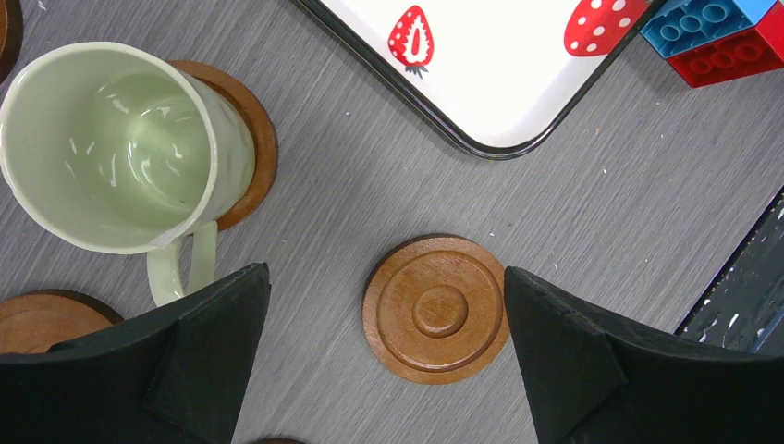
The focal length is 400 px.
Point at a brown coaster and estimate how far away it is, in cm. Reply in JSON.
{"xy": [434, 314], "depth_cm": 28.5}
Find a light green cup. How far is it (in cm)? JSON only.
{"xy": [126, 142], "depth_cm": 24.0}
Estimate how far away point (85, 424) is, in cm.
6.1
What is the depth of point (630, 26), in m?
0.262
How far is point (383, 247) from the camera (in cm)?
28.1
